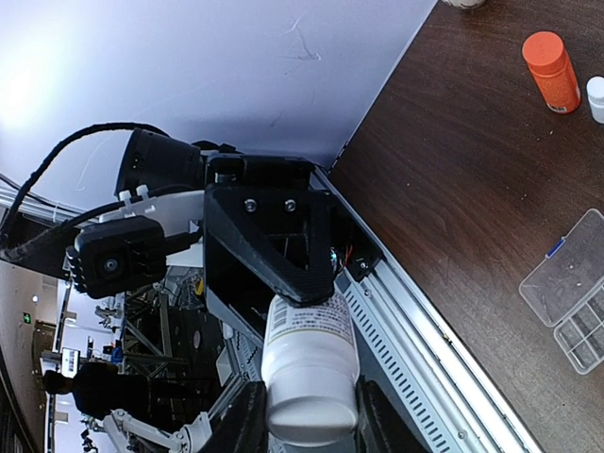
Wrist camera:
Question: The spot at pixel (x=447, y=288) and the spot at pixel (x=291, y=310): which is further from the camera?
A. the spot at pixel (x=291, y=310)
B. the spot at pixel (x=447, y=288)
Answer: B. the spot at pixel (x=447, y=288)

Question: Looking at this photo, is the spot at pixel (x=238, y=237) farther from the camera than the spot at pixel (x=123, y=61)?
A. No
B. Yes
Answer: A. No

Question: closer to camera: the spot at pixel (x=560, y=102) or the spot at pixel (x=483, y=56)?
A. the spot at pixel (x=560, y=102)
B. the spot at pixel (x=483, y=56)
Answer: A. the spot at pixel (x=560, y=102)

